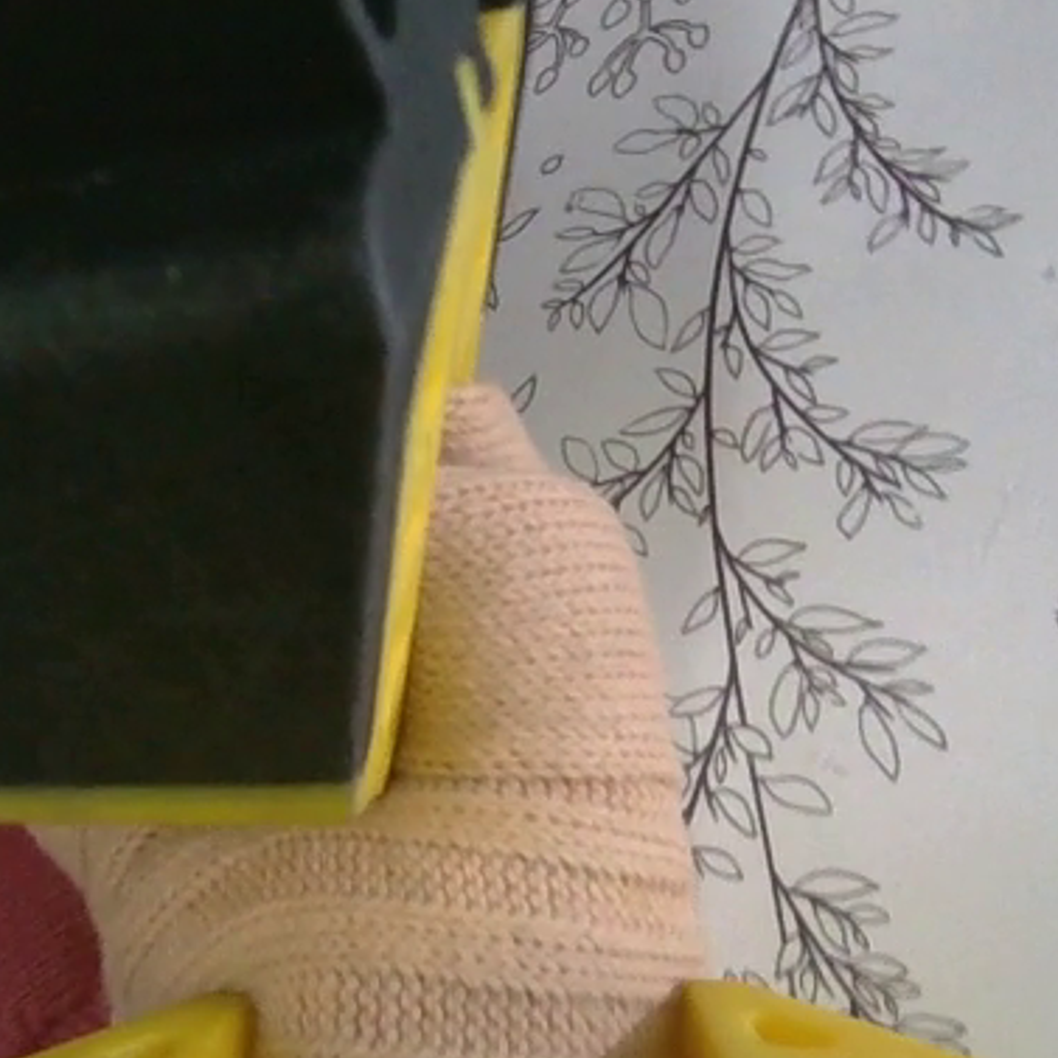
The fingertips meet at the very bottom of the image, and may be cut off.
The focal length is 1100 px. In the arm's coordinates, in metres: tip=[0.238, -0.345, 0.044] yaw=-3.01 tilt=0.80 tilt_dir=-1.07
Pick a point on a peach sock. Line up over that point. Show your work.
Peach sock: pixel (506, 896)
Spot straight below the gripper: (465, 1041)
Error right in the picture ~ 0.008 m
Error up in the picture ~ 0.012 m
Picture right, in the arm's axes = (cos(yaw), sin(yaw)) = (cos(-3.01), sin(-3.01)) = (-0.991, -0.131)
Picture up, in the arm's axes = (-sin(yaw), cos(yaw)) = (0.131, -0.991)
Move = error right * picture right + error up * picture up = 0.008 * (-0.991, -0.131) + 0.012 * (0.131, -0.991) = (-0.006, -0.013) m
Goal = tip + move = (0.238, -0.345) + (-0.006, -0.013) = (0.232, -0.358) m
Length of the move = sqrt((-0.006)**2 + (-0.013)**2) = 0.014 m
Lined up already (within 0.02 m)? 0.014 < 0.02, so yes
